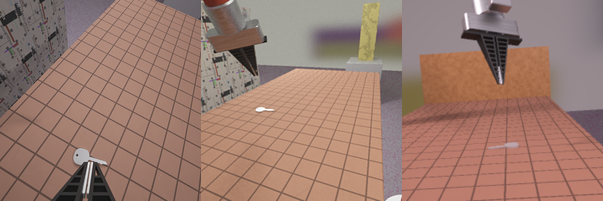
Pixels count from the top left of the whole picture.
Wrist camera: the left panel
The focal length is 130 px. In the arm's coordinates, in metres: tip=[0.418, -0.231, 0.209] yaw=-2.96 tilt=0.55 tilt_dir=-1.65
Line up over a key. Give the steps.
Key: at (85, 157)
Spot straight below the gripper: (84, 166)
Error right in the picture ≈ -0.001 m
Error up in the picture ≈ 0.013 m
Picture right, in the arm's axes = (cos(yaw), sin(yaw)) = (cos(-2.96), sin(-2.96)) = (-0.984, -0.181)
Picture up, in the arm's axes = (-sin(yaw), cos(yaw)) = (0.181, -0.984)
Move = error right × picture right + error up × picture up = -0.001 × (-0.984, -0.181) + 0.013 × (0.181, -0.984) = (0.003, -0.013) m
New position = tip + move = (0.418, -0.231) + (0.003, -0.013) = (0.421, -0.244) m
Distance to move = √(0.003² + (-0.013)²) = 0.013 m
Lined up already (within 0.02 m)? 0.013 < 0.02, so yes
